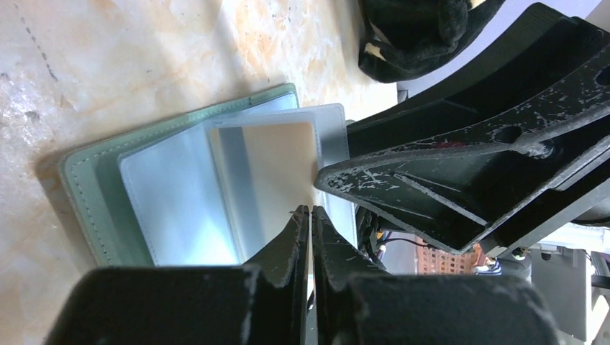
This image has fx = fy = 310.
> which one closer to camera, the spot at pixel (26,220) or the spot at pixel (551,191)?
The spot at pixel (26,220).
> how far is the spot at pixel (500,229) from the spot at pixel (6,162) in real life
19.3 centimetres.
> I want to know how far the spot at pixel (162,127) is from the camera.
13.4 centimetres.
> Find the depth of the spot at pixel (23,161).
9.2 centimetres.
> Need to know the nearer one: the spot at pixel (6,162) or the spot at pixel (500,229).
The spot at pixel (6,162).
> Is the spot at pixel (190,109) less than 30 centimetres out from the lens? True or false?
True.
> Measure the spot at pixel (23,161) to the spot at pixel (26,220), straight line.
1.8 centimetres.
